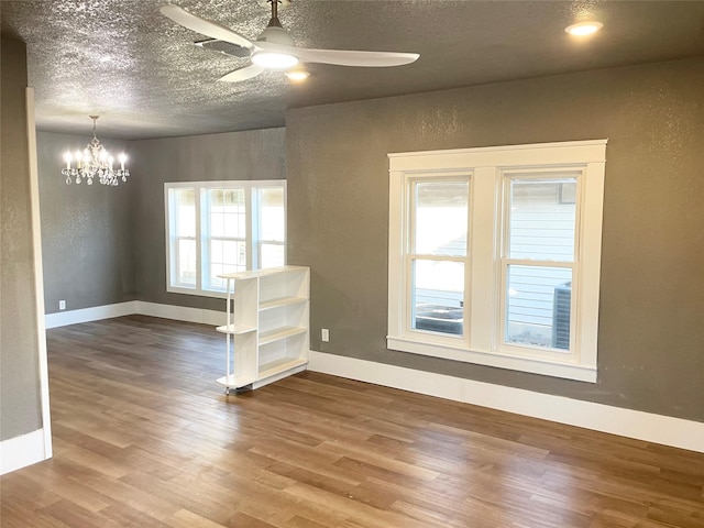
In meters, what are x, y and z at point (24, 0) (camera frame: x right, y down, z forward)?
(-1.56, -1.25, 2.56)

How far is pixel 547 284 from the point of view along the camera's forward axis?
4168mm

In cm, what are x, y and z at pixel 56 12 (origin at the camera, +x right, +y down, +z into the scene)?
(-149, -127, 272)

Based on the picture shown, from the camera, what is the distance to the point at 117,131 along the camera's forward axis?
23.3 ft

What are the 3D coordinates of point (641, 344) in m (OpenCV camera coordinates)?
(2.02, 0.56, 3.75)

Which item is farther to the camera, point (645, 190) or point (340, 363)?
point (340, 363)

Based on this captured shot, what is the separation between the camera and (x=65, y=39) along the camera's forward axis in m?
3.14

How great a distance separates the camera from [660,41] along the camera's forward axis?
310 centimetres

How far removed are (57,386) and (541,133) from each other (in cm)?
469

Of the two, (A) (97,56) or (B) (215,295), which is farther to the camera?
(B) (215,295)

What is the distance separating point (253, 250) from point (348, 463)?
4.20m

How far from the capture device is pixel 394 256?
480 centimetres

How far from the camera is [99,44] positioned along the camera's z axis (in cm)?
323

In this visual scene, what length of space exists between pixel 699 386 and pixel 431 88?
114 inches

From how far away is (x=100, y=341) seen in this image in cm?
658

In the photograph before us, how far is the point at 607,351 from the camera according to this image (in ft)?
12.7

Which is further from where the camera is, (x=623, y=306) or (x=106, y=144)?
(x=106, y=144)

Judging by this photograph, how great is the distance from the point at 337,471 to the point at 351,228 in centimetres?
239

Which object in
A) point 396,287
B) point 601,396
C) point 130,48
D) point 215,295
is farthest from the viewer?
point 215,295

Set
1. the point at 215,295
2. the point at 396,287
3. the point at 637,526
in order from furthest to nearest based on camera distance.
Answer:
the point at 215,295 → the point at 396,287 → the point at 637,526

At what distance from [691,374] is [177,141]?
675 cm

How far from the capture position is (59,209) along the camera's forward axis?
7.32 metres

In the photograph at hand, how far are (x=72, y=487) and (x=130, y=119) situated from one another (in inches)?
168
